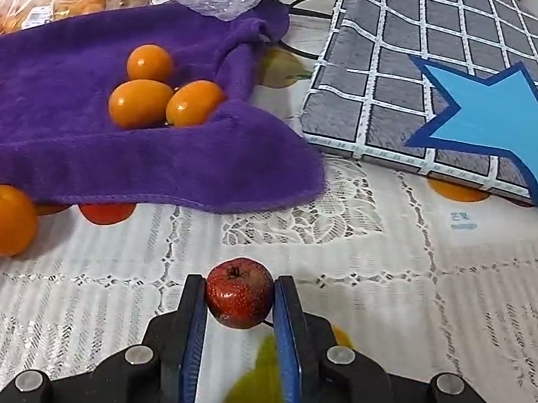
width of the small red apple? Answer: About 2.1 cm
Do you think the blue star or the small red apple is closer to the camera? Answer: The small red apple
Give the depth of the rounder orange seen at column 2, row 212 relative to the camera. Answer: About 15.4 cm
